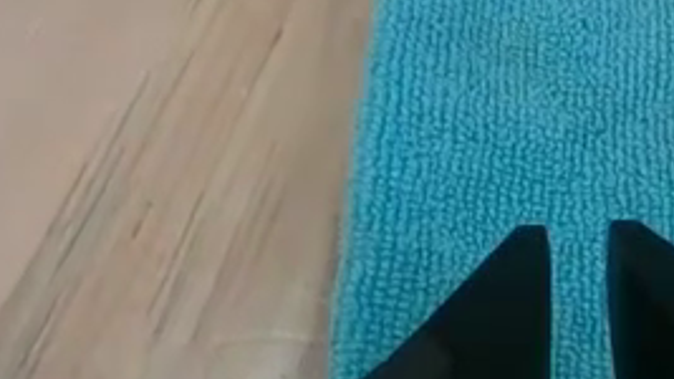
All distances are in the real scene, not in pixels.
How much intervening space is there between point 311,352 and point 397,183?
0.105 feet

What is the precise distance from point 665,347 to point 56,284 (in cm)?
10.8

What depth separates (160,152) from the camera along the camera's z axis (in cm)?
15.8

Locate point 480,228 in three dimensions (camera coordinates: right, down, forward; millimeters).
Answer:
(25, 7, 143)

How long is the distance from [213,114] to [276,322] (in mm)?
42

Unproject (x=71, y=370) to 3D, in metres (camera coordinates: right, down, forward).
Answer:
(-0.041, 0.029, 0.145)

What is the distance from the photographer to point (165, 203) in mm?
154

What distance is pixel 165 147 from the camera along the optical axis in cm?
15.8

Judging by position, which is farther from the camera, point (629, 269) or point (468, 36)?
point (468, 36)

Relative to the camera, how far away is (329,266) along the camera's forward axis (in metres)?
0.15

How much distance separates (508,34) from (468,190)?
0.03 m

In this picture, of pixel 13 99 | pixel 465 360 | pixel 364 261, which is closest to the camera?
pixel 465 360

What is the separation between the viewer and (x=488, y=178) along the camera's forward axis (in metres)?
0.15

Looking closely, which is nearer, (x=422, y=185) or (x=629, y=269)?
(x=629, y=269)

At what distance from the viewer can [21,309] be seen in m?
0.15

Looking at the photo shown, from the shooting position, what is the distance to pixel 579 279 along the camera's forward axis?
13.8 centimetres

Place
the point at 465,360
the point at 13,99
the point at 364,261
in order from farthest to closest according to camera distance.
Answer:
the point at 13,99 → the point at 364,261 → the point at 465,360

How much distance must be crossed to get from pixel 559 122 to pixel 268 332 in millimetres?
63

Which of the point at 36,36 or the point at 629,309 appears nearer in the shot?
the point at 629,309

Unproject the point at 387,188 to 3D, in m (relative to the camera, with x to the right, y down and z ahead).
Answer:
(0.009, 0.000, 0.147)

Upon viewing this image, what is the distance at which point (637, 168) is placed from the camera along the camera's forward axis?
14.4cm

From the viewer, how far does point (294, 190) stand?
0.499 feet
